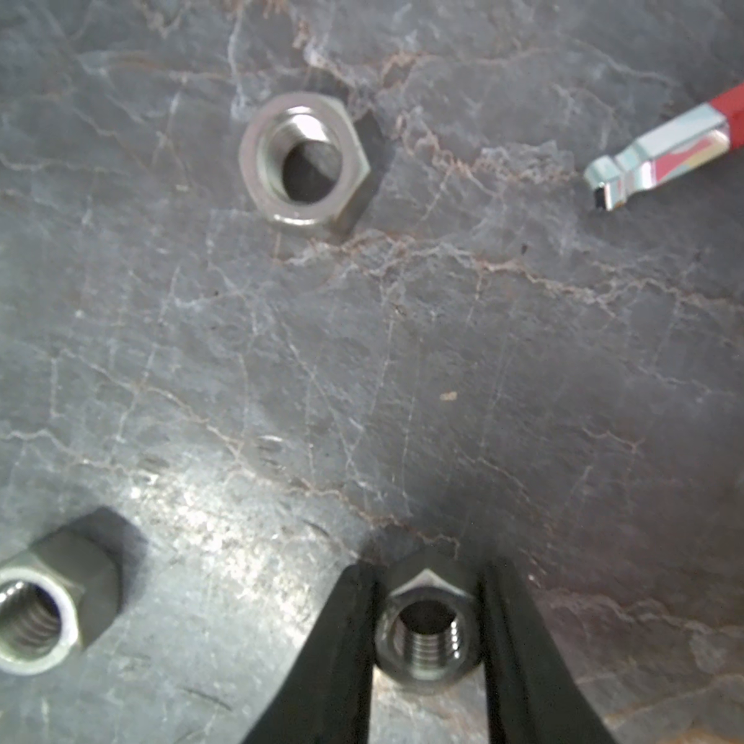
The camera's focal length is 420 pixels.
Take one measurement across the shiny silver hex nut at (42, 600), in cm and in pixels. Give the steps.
Actual size ≈ 2.3 cm
Edge pixels: (16, 555), (73, 652)
Size in the image = √((73 - 16)² + (652 - 555)²) = 113 px
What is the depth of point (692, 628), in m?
0.10
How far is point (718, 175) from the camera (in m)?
0.09
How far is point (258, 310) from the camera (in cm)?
9.6
